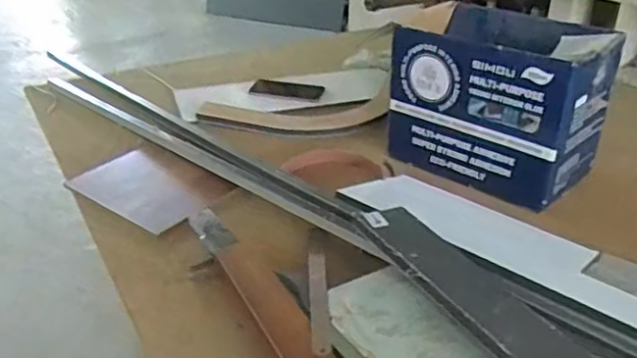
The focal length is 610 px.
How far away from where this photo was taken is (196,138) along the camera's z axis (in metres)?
1.130

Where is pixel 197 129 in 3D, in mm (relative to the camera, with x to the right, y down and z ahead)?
(-232, -94, 1178)

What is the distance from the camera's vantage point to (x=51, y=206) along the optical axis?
2.038 metres

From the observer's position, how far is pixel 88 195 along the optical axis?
957 millimetres

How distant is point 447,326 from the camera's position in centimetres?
66.2

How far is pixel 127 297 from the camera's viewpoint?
2.555 ft

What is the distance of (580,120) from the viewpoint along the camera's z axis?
0.935 metres

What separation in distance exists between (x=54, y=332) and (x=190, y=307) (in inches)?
38.65

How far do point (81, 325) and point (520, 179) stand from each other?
45.92 inches

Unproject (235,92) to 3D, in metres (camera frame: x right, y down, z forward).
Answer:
(-0.186, -0.193, 1.368)

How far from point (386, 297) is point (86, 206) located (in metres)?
0.512

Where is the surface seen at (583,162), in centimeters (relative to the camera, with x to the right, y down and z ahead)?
(43.4, -2.7, 100.1)

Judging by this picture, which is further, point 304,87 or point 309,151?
point 304,87

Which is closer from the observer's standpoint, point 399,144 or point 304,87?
point 399,144

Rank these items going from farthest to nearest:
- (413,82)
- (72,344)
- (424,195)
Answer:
(72,344) > (413,82) > (424,195)

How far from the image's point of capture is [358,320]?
0.673 metres

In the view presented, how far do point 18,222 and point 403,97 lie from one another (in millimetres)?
1425

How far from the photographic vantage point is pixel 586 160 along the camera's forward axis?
3.300 feet

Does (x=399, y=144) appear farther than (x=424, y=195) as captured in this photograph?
Yes

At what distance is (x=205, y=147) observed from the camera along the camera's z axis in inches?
43.08

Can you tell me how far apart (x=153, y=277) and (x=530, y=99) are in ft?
1.925

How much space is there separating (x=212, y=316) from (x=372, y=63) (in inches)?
36.23

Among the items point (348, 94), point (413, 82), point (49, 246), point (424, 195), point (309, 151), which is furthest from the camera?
point (49, 246)
